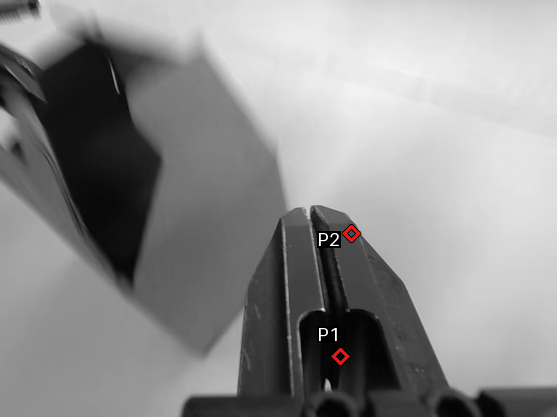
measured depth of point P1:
0.064 metres
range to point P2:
0.073 metres
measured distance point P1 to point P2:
0.025 metres
